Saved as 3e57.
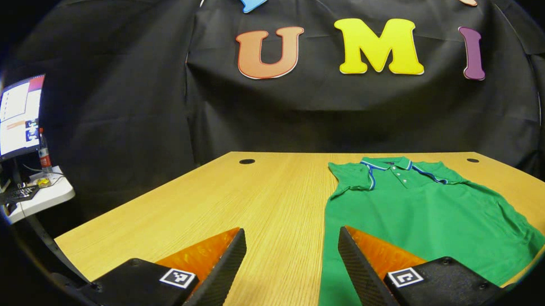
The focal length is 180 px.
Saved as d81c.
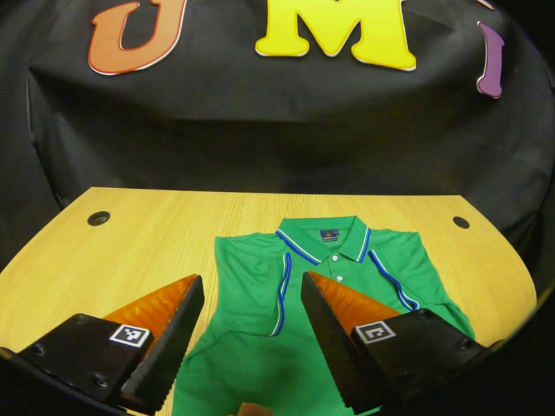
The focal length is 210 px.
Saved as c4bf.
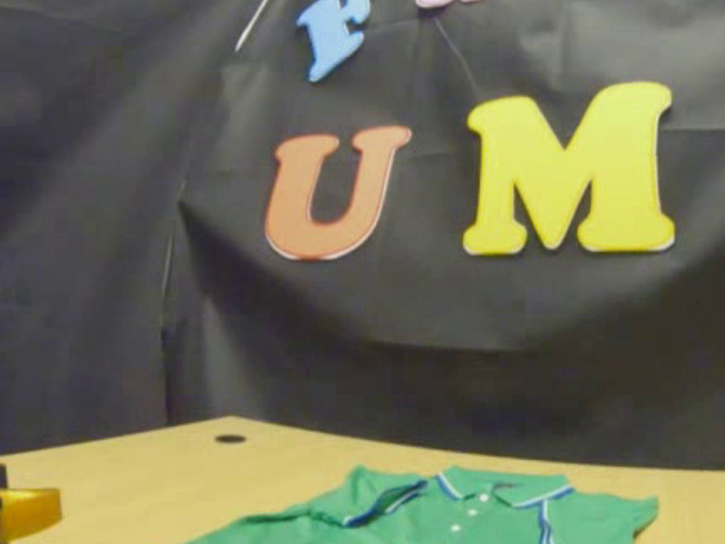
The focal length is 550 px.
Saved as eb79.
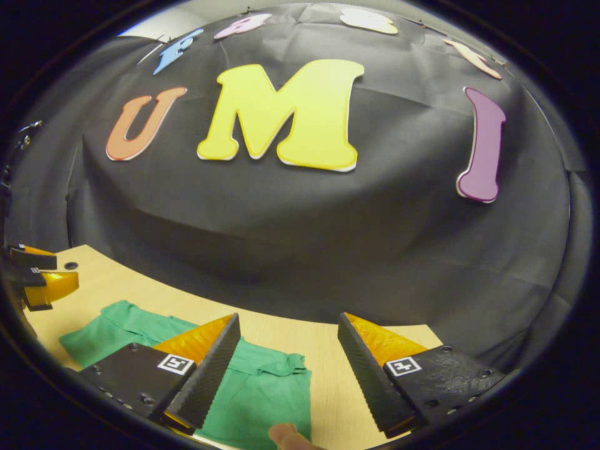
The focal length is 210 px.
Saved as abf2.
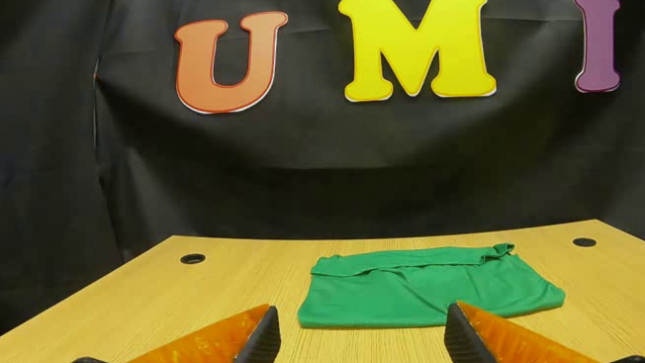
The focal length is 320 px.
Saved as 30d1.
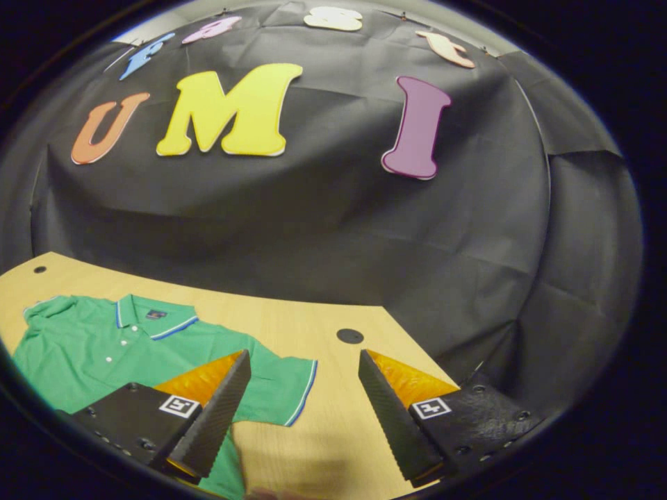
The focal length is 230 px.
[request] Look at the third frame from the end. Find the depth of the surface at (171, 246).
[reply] 41.9 centimetres
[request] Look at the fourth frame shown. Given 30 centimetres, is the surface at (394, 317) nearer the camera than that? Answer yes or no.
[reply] no
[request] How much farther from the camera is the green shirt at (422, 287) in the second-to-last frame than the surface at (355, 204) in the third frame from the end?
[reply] 10.5 centimetres
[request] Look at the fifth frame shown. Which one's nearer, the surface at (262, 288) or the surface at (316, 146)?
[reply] the surface at (262, 288)
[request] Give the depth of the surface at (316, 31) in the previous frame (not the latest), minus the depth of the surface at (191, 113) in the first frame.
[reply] -11.9 centimetres
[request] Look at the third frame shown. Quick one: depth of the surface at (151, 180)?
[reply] 116.8 centimetres
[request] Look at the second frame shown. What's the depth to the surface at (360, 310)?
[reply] 9.6 centimetres
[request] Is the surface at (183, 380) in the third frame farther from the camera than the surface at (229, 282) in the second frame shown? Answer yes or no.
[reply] yes
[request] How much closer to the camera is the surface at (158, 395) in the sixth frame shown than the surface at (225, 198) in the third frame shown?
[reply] 112.0 centimetres
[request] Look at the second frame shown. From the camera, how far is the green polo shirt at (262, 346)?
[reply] 17.2 centimetres
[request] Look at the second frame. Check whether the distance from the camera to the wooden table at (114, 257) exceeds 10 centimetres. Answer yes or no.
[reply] yes
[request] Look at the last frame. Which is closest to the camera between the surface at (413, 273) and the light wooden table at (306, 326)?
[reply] the light wooden table at (306, 326)
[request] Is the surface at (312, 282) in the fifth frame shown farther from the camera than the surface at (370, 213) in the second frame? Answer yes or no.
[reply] yes
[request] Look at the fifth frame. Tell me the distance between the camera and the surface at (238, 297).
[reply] 48.2 centimetres
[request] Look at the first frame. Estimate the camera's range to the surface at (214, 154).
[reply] 84.7 centimetres
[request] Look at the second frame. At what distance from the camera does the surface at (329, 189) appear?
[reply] 46.4 centimetres
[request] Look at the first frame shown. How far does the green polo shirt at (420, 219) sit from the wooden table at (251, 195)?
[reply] 33.7 centimetres
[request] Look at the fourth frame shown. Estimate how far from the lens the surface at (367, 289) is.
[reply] 38.2 centimetres
